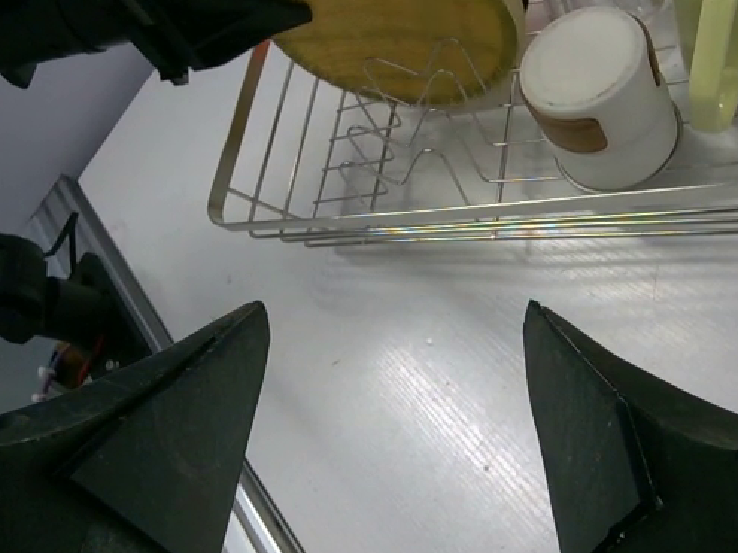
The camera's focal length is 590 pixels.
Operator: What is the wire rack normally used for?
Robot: It holds dishes while they drain and dry.
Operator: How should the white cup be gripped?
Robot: Gently, around its sides
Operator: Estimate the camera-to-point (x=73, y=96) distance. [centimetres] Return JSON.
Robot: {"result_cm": 81}
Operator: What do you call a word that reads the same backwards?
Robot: A palindrome
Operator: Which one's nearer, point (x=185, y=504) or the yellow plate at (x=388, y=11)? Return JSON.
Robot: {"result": "point (x=185, y=504)"}
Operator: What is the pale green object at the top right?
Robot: Something with a handle, likely a mug
